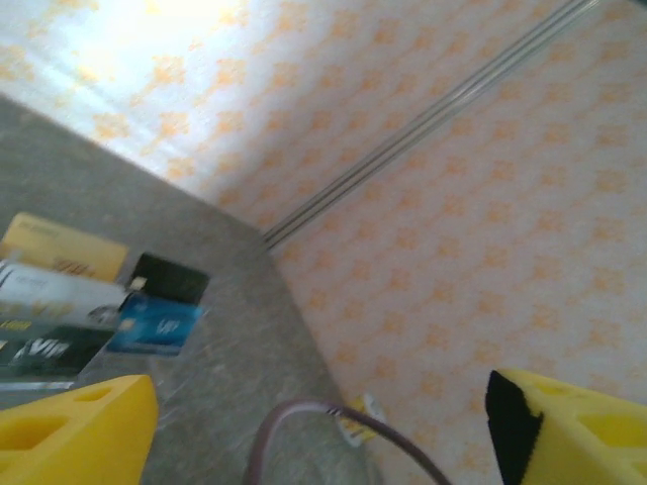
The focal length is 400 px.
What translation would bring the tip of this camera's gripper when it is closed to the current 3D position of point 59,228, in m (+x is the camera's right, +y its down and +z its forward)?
(-0.183, -0.045, 0.183)

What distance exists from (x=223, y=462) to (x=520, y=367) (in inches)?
21.81

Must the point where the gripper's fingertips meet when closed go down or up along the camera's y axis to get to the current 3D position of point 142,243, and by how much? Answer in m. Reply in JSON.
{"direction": "up", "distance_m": 0.035}

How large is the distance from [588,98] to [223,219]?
2.556 ft

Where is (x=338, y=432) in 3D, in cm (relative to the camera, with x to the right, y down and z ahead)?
(3.4, 32.8, 68.5)

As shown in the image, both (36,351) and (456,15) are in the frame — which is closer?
(36,351)

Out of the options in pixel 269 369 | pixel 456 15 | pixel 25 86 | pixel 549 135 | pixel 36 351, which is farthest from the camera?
pixel 549 135

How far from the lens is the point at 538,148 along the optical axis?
0.806m

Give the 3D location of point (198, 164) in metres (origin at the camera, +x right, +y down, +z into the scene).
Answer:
(-0.221, -0.147, 0.733)

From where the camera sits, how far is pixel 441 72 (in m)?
0.833

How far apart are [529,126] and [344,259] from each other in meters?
0.485

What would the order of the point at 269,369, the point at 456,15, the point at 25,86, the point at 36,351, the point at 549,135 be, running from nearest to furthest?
the point at 36,351 → the point at 25,86 → the point at 269,369 → the point at 456,15 → the point at 549,135

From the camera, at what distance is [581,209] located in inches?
29.29

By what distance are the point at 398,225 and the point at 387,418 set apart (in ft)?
1.332

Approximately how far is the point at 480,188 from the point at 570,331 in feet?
1.062

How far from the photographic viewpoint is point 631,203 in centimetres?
71.1

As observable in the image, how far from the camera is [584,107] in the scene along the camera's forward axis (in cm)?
78.5

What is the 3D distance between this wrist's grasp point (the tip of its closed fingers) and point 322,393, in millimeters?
678

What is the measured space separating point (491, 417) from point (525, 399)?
19mm

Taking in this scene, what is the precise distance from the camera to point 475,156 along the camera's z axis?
0.860 m

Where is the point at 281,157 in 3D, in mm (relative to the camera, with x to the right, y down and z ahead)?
(-76, -178, 819)

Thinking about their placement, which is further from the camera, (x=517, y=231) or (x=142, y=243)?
(x=517, y=231)

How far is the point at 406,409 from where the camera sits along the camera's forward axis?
0.778 m

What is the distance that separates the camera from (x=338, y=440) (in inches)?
26.29

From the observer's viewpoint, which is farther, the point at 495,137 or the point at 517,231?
the point at 495,137

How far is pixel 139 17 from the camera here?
1.642 feet

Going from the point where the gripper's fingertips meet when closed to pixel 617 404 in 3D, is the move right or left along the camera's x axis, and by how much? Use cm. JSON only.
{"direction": "right", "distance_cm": 5.3}
